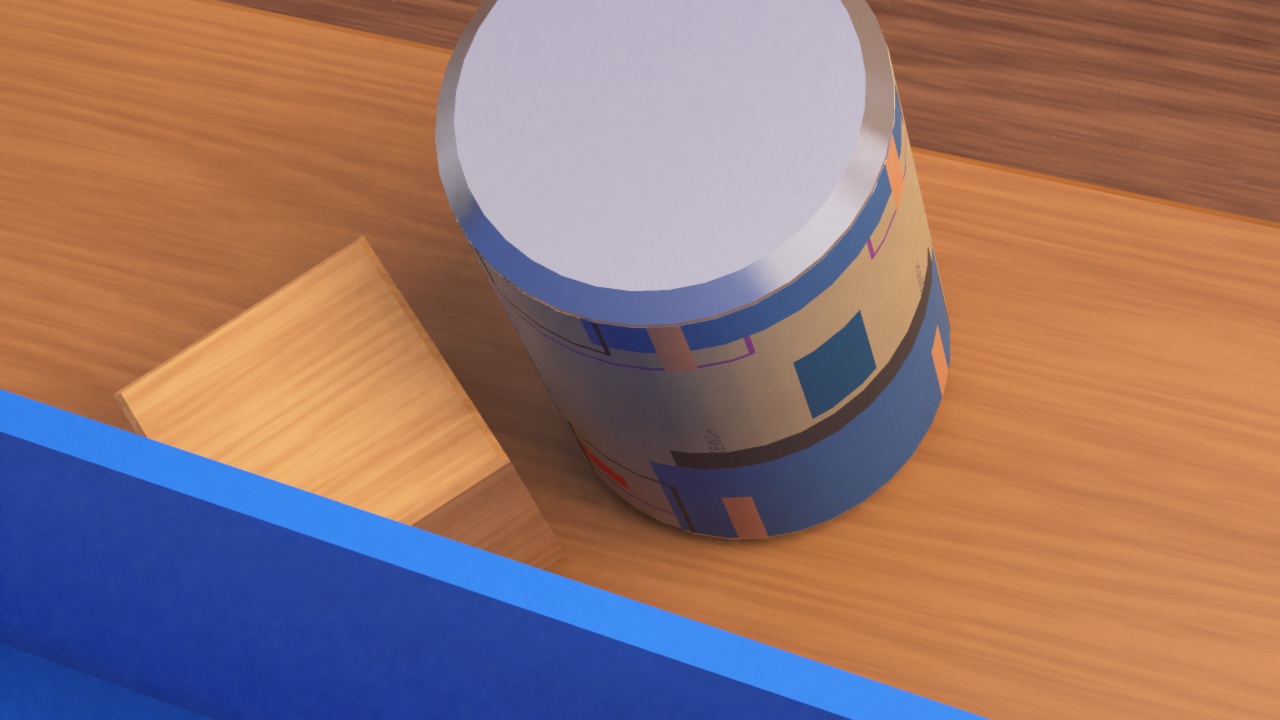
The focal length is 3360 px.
distance camera the can seen at x=705, y=245
approximately 51.8cm
How far back from the lens is the surface at x=1143, y=253?
approximately 62.4cm
camera-to-surface at x=21, y=705 minus camera-to-surface at x=777, y=297?
approximately 10.5cm
which is deeper the surface at x=808, y=586 or the surface at x=603, y=220
the surface at x=808, y=586
Depth to the surface at x=967, y=147, please.
approximately 162.7cm
